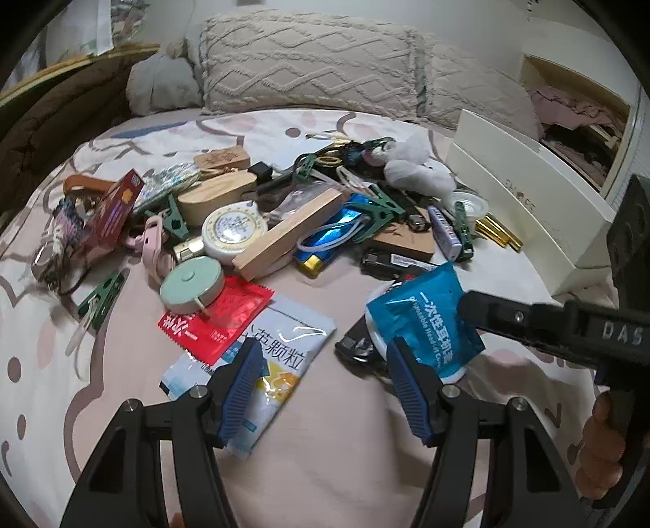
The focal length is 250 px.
estimated depth of point column 271, row 201 - 7.4 in
point column 515, row 209 camera depth - 9.5 in
depth reading for point column 524, row 310 - 3.6 in
estimated depth of the white sachet @ column 280, row 353 - 5.2 in
distant one of point column 344, row 146, point column 438, row 260 - Point column 344, row 146
point column 432, row 267 depth value - 7.2 in
